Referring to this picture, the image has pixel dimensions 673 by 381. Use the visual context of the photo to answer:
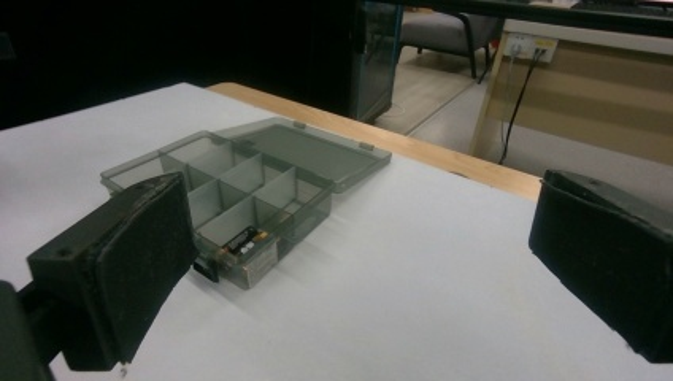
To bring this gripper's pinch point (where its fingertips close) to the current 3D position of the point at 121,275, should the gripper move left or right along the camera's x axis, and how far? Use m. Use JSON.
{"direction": "left", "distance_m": 0.048}

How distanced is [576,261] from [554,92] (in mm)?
1515

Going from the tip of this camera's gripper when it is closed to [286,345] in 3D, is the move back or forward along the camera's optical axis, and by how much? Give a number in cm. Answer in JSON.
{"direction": "forward", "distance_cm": 13.0}

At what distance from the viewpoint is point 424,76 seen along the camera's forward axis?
3123mm

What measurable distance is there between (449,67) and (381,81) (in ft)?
5.682

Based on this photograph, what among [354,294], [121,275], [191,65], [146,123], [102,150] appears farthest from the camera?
[191,65]

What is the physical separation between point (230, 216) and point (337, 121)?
0.349 metres

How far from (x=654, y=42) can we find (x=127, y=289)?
154.7cm

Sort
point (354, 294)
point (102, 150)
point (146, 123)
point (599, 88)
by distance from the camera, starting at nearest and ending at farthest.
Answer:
point (354, 294)
point (102, 150)
point (146, 123)
point (599, 88)

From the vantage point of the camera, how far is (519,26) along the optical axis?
1.283 m

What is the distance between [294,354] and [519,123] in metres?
1.496

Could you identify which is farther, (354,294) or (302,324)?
(354,294)

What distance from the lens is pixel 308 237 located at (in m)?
0.337

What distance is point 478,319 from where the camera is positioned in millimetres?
265

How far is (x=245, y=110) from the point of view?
0.589 metres

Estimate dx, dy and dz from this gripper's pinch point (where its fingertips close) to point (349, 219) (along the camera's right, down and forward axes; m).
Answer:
(0.006, 0.024, 0.248)

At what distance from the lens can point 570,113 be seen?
1309 millimetres

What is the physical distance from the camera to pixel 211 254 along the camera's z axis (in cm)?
26.7

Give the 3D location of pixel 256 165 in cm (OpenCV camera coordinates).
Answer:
(-8.8, -2.7, 38.1)

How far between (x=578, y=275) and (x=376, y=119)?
89.37 inches

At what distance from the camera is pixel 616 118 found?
1230mm

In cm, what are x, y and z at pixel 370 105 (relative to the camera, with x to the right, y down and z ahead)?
(20.1, -49.1, 200.1)

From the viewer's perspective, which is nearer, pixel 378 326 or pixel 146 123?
pixel 378 326

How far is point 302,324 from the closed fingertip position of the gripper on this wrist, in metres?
0.175

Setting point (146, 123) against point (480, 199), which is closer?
point (480, 199)

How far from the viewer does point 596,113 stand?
126.0 centimetres

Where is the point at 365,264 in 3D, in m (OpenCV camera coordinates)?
(0.027, 0.066, 0.310)
